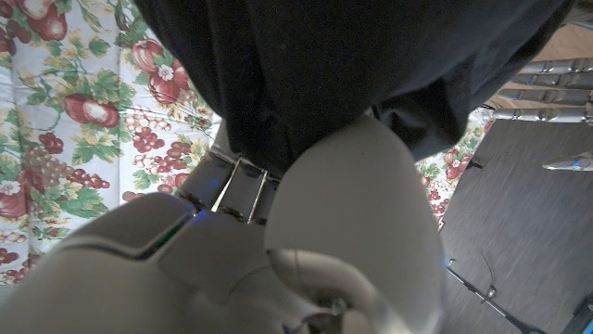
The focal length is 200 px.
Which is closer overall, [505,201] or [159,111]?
[159,111]

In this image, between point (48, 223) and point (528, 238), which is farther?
point (528, 238)

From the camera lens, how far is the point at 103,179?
1.601ft

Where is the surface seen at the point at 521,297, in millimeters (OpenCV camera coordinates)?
(1612, 816, 1449)

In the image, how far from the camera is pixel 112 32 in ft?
1.383

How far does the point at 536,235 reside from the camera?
4.570 ft

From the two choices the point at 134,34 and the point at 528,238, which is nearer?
the point at 134,34

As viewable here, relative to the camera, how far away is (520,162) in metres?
1.436

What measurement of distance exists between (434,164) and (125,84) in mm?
1093

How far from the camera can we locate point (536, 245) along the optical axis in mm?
1397

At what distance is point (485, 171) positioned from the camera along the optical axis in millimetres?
1568

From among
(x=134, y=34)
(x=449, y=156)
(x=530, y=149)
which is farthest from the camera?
(x=530, y=149)

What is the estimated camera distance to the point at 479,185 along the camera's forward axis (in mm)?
1601

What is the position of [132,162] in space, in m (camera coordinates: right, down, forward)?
(-0.391, -0.021, 0.504)

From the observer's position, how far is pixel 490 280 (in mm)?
1564

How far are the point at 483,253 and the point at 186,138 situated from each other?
2155 millimetres

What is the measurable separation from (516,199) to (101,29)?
2276 millimetres

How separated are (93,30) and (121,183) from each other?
0.304 metres

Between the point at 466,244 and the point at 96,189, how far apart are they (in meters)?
2.275

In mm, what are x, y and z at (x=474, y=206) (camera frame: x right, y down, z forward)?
(1444, 253, 1626)

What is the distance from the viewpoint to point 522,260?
1.446m

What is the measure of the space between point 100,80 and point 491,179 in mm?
2221

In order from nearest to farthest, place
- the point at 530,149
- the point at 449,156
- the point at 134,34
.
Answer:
the point at 134,34
the point at 449,156
the point at 530,149
